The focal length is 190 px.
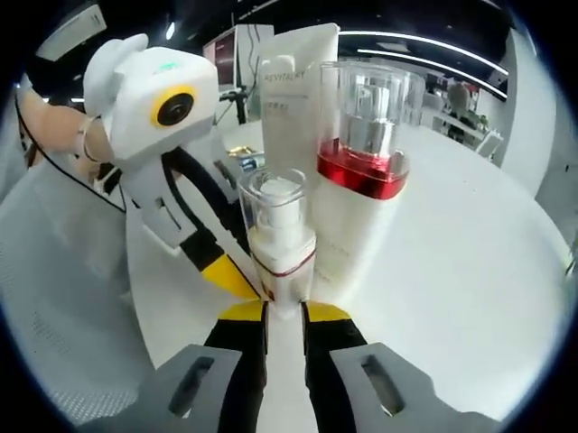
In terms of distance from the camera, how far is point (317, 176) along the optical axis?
86mm

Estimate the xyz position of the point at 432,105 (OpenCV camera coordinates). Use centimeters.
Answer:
(236.4, -182.3, 201.2)

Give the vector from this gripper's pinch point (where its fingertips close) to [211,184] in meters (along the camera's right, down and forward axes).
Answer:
(-0.065, -0.079, 0.001)

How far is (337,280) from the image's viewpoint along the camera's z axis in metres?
0.110

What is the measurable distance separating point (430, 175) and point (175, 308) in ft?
1.591

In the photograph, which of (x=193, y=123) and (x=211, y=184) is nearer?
(x=193, y=123)

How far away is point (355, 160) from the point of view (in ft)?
0.223

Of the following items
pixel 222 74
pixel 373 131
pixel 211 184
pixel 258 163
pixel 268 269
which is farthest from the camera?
pixel 222 74

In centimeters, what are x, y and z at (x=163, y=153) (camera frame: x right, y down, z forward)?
(-8.6, -4.5, 11.0)

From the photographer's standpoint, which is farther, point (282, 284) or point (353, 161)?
point (282, 284)

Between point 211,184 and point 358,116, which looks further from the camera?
point 211,184

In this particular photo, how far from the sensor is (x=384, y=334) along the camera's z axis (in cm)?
12.4

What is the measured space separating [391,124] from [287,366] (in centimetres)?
16.1

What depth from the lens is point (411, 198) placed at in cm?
26.1

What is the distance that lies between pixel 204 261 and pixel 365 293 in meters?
0.139

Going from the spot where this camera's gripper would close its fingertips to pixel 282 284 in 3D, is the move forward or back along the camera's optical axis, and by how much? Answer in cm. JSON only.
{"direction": "back", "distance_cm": 3.5}

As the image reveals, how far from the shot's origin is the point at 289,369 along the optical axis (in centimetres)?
11.0

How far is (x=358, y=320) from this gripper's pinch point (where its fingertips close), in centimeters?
6.0

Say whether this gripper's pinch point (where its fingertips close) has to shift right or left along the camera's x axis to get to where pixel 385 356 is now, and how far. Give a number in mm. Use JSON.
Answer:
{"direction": "right", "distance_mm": 23}

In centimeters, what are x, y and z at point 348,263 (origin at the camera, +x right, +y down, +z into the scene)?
(3.3, 2.5, 9.6)

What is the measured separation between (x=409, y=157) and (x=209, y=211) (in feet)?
1.486

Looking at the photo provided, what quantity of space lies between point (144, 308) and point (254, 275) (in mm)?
127

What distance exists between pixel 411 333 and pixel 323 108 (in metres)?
0.182

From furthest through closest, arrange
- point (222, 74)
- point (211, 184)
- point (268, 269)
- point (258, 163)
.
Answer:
point (222, 74)
point (258, 163)
point (211, 184)
point (268, 269)

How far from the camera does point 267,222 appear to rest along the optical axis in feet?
0.241

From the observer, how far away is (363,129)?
0.202ft

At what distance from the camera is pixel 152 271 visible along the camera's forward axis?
179 mm
